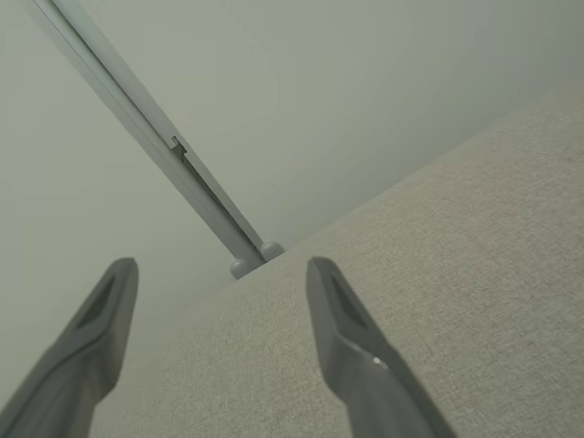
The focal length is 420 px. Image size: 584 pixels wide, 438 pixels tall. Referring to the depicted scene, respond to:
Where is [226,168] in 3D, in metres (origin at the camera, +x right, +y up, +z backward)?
(-0.117, 0.089, -0.738)

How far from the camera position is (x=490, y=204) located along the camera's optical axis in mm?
348

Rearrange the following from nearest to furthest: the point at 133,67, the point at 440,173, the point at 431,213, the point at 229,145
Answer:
the point at 431,213, the point at 440,173, the point at 133,67, the point at 229,145

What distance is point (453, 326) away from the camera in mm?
270

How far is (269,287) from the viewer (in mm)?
427

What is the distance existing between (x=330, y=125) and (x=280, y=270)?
35.7 centimetres

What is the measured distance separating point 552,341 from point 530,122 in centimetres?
25.9

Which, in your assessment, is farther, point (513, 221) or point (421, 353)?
point (513, 221)

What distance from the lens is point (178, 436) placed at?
1.016 feet

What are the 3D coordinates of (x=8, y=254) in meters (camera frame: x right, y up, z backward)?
(-0.564, -0.070, -0.750)

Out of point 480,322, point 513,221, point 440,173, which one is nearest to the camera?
point 480,322

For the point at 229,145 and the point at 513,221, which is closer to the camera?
the point at 513,221

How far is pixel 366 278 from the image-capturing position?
1.148 feet

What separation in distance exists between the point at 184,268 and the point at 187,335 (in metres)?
0.390

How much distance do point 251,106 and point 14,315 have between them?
66.5cm

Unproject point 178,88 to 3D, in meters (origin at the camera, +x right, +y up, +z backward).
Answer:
(-0.186, 0.213, -0.671)

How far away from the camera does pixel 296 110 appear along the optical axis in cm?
71.2

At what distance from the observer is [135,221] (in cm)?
75.9

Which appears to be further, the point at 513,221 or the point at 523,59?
the point at 523,59

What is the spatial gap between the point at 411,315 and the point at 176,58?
0.545m

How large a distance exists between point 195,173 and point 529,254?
572 millimetres

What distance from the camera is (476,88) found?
2.423 ft

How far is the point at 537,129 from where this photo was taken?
40.8 centimetres
